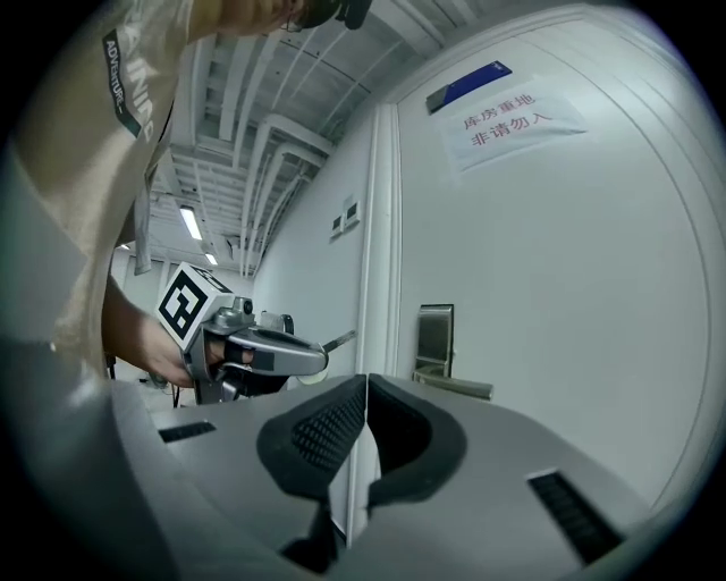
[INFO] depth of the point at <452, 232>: 30.7 cm
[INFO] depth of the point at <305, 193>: 132.5 cm
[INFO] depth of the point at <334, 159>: 92.6 cm
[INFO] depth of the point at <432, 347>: 29.8 cm
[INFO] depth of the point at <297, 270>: 106.7 cm
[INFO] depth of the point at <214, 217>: 220.9 cm
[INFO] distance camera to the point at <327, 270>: 70.9 cm
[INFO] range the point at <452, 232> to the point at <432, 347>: 22.8 cm
